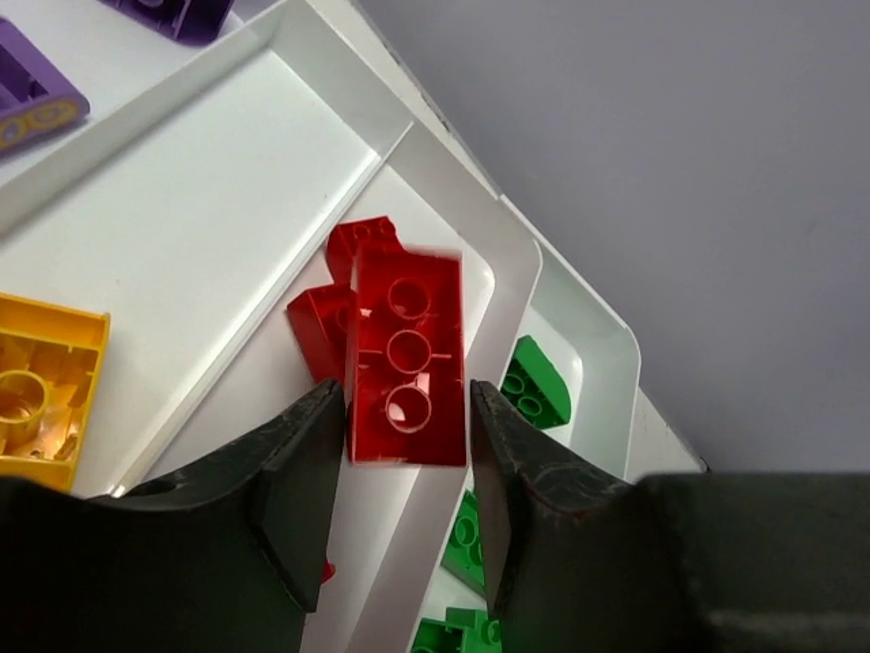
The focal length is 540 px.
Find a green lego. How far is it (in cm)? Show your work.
Position in the image: (533, 387)
Endpoints: (513, 359), (562, 424)
Size in pixels = √((562 − 513)² + (424 − 359)²) = 81 px
True size ≈ 4.4 cm
Depth = focal length × true size / size in pixels = 540 × 4.4 / 81 = 29.3 cm
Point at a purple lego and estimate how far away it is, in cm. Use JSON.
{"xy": [41, 101], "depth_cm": 17.2}
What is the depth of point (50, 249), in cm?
17.9
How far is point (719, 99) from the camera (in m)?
0.317
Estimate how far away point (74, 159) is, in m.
0.182
